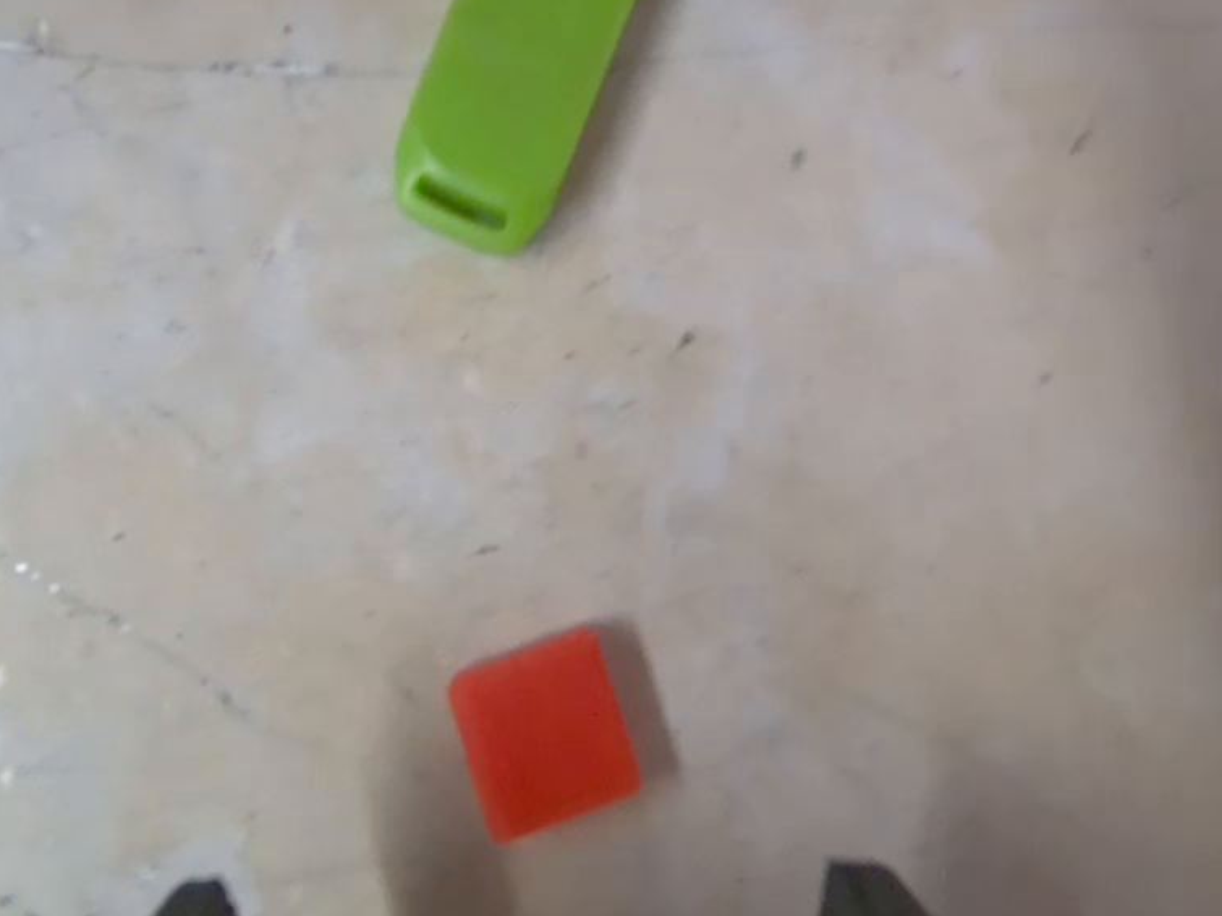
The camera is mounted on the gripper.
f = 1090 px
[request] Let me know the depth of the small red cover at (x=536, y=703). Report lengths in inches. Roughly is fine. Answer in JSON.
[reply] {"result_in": 5}
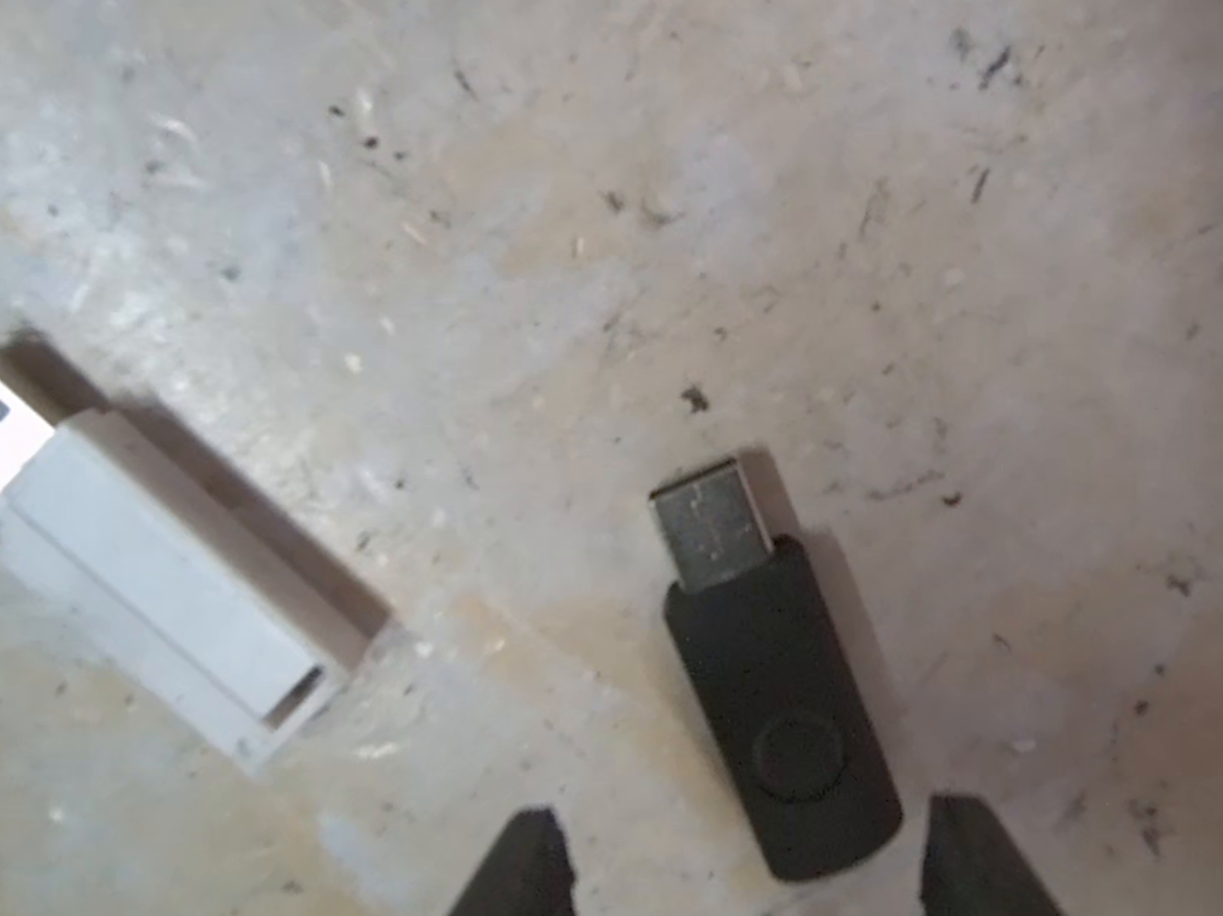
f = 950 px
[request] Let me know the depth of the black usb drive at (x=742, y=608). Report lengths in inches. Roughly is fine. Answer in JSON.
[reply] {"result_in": 5}
